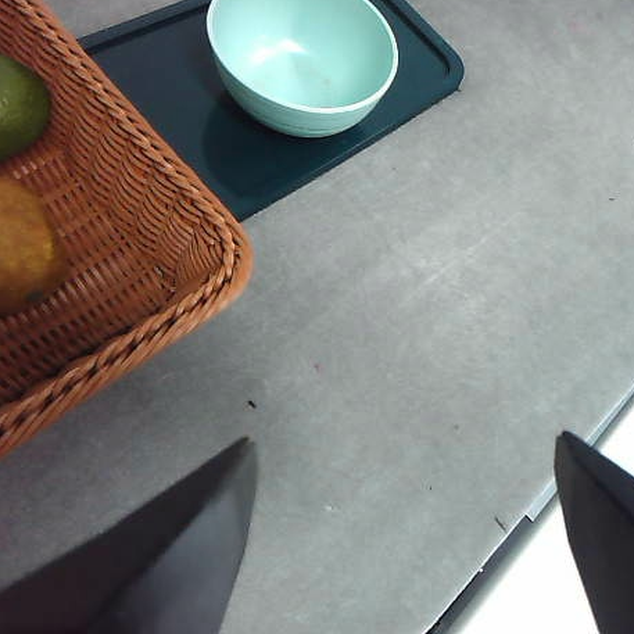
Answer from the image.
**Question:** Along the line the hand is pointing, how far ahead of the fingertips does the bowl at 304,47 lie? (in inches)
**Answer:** 15.3 inches along the approach axis.

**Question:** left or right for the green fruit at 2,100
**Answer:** Should be left.

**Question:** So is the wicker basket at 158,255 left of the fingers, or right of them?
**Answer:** Looks like left.

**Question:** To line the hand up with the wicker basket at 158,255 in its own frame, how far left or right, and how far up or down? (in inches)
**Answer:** You'd move 5.6 inches left and 1.2 inches down.

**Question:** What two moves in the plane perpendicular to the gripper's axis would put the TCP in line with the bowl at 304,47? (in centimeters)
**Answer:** Aligning the claw with the bowl at 304,47 in gripper coordinates takes 7.7 centimeters left and 8.3 centimeters up.

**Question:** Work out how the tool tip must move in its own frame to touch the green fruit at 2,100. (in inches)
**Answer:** It's 8.3 inches left, 2.1 inches up and 9.3 inches forward.

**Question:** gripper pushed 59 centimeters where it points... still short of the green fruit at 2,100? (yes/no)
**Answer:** No.

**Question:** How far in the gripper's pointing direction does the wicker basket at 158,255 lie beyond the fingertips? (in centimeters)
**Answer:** I'd say 23.9 centimeters.

